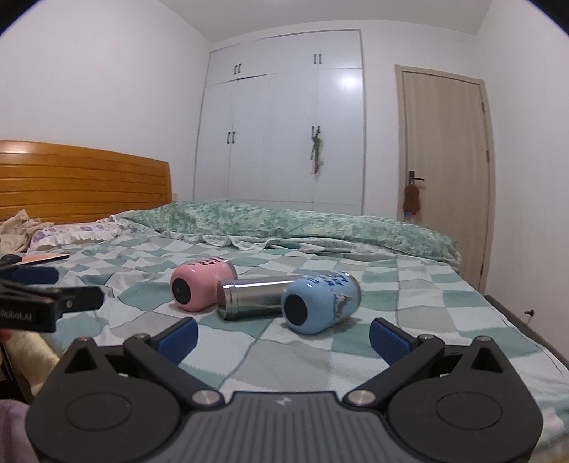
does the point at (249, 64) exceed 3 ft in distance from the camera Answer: yep
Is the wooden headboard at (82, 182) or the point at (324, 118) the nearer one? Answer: the wooden headboard at (82, 182)
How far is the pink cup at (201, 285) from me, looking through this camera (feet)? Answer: 1.4 ft
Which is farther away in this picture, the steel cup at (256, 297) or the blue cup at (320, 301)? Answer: the steel cup
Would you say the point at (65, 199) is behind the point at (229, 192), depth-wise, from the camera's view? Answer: nope
